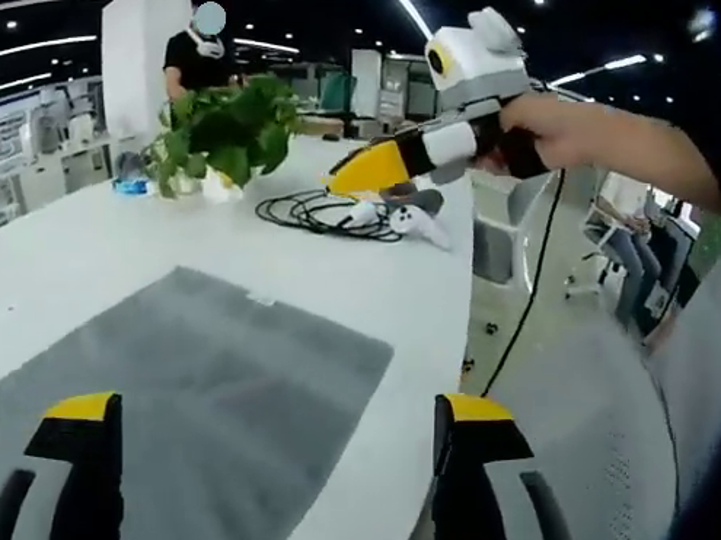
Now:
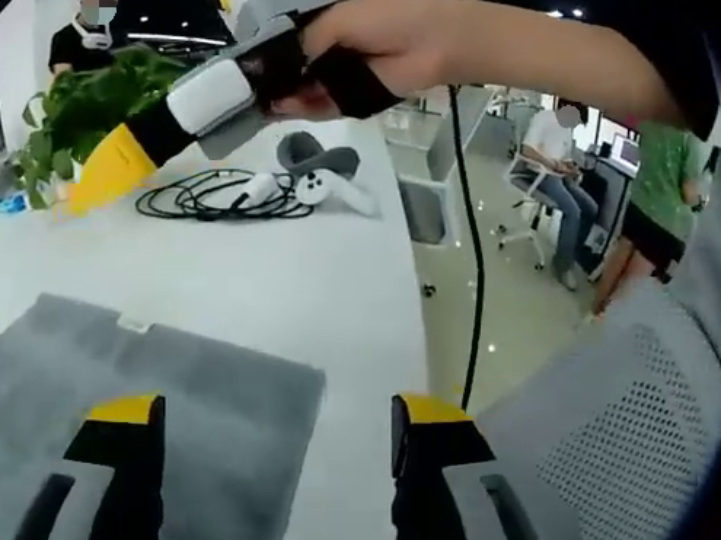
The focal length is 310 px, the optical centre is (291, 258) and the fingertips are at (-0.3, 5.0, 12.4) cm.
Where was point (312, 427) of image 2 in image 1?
[378, 383]
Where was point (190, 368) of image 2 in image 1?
[303, 333]
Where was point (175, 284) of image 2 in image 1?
[293, 276]
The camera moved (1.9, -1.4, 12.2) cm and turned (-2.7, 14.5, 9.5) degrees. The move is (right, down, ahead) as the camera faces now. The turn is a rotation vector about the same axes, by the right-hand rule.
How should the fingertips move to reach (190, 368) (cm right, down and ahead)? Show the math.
Match in image 1: (303, 333)
Lens distortion: too large to triangulate
Depth by eye ≈ 22.5 cm
Right of the camera ≈ -8.0 cm
Down from the camera ≈ 8.7 cm
From the fingertips = (right, down, depth) − fingertips = (-8.0, 8.7, 22.5) − (-0.3, 5.0, 12.4) = (-7.7, 3.7, 10.1) cm
If I closed now, would that point be between the fingertips? no
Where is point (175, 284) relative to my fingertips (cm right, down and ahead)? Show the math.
Match in image 1: (293, 276)
Lens distortion: too large to triangulate
Depth by eye ≈ 31.9 cm
Right of the camera ≈ -12.5 cm
Down from the camera ≈ 2.8 cm
From the fingertips = (right, down, depth) − fingertips = (-12.5, 2.8, 31.9) − (-0.3, 5.0, 12.4) = (-12.2, -2.2, 19.5) cm
If I closed now, would that point be between the fingertips? no
